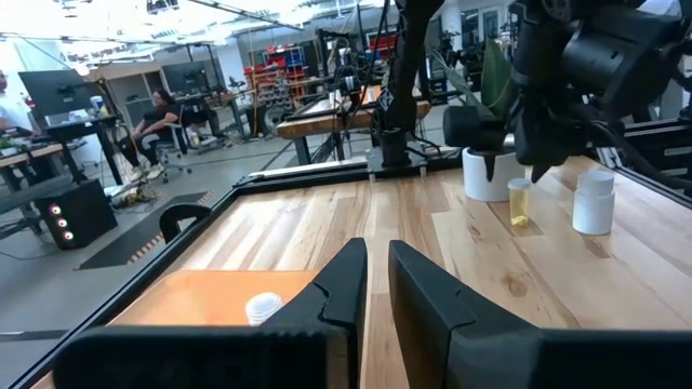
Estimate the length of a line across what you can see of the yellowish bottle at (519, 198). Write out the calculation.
Physical size ≈ 6.6 cm
Opposite edges: (519, 178), (519, 226)
Apparent size = 226 - 178 = 48 px
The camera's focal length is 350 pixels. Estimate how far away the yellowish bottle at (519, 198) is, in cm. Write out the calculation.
Depth = focal length × physical size / apparent size = 350 × 6.6 / 48 = 48.1 cm
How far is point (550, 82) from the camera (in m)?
0.350
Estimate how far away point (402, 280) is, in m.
0.085
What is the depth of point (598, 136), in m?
0.362
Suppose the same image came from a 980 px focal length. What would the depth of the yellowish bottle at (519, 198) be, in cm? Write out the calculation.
Depth = focal length × physical size / apparent size = 980 × 6.6 / 48 = 134.8 cm
